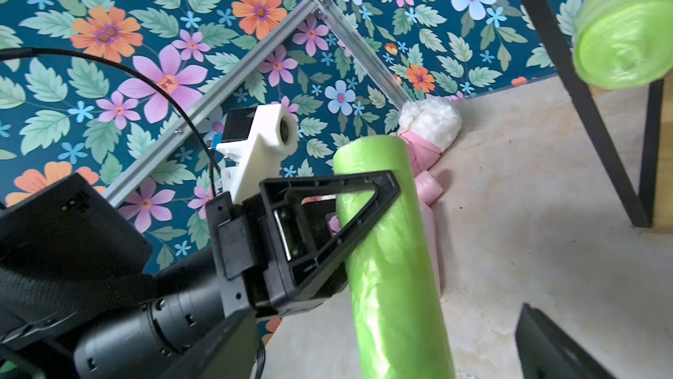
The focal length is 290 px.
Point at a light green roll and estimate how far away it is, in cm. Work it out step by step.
Pixel: (397, 314)
Opposite edges: (348, 282), (432, 268)
Size in pixels = sqrt((432 - 348)^2 + (282 - 268)^2) = 85 px
Real size ≈ 4.5 cm
Distance = focal length * real size / size in pixels = 290 * 4.5 / 85 = 15.4 cm
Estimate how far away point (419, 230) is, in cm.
16.1
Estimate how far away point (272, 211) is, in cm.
14.6
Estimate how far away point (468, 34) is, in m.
0.584
